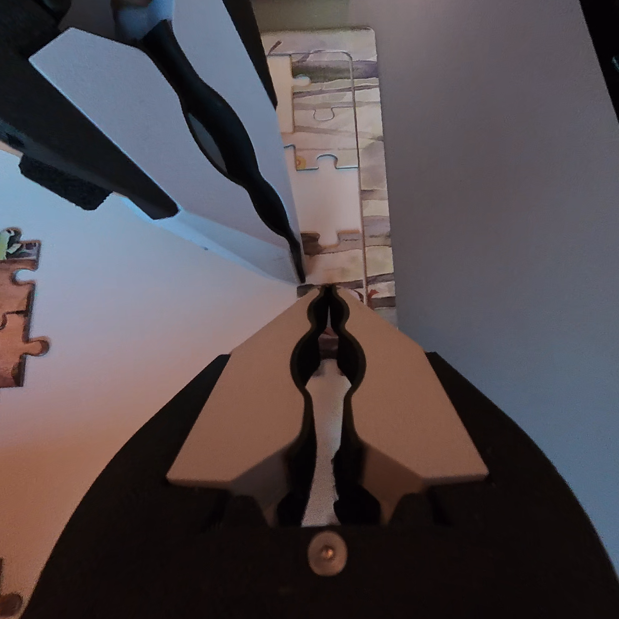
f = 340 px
Query: In this picture, how far from the camera is the surface at [98, 353]?
a) 6 inches
b) 11 inches
c) 19 inches
Result: a)
Query: the depth at the surface at [219, 150]?
a) 2 inches
b) 11 inches
c) 5 inches
Result: c)
Query: Compute the norm of the vector from the surface at [210, 167] to the surface at [602, 406].
a) 32 inches
b) 7 inches
c) 12 inches
d) 20 inches
Result: b)
Query: Which is nearer in depth, the surface at [86, 55] or the surface at [210, 167]?
a) the surface at [210, 167]
b) the surface at [86, 55]
Result: b)
Query: The surface at [402, 44] farther than the surface at [602, 406] by?
a) 2 inches
b) 1 inch
Result: a)
Query: Tell me the distance between the camera and the surface at [66, 457].
a) 6 inches
b) 3 inches
Result: a)
Query: How far off is the surface at [86, 55] from the surface at [98, 353]?
a) 5 inches
b) 2 inches
c) 3 inches
Result: a)
